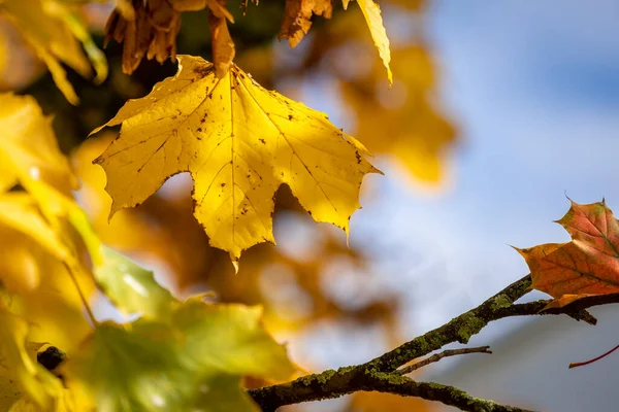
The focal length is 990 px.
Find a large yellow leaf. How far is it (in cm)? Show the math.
Pixel: (233, 155)
Opposite edges: (99, 128), (378, 171)
Apparent span = √((378 − 99)² + (171 − 128)²) = 282 px
Actual span ≈ 13.5 cm
Depth = focal length × actual span ÷ apparent span = 990 × 13.5 ÷ 282 = 47.4 cm
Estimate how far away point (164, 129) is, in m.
0.472
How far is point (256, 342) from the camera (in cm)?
40.1
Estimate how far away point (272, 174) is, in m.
0.479
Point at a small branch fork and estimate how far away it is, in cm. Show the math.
Pixel: (442, 356)
Opposite edges: (397, 370), (489, 346)
Apparent span = √((489 − 397)² + (370 − 346)²) = 95 px
Actual span ≈ 4.0 cm
Depth = focal length × actual span ÷ apparent span = 990 × 4.0 ÷ 95 = 41.7 cm
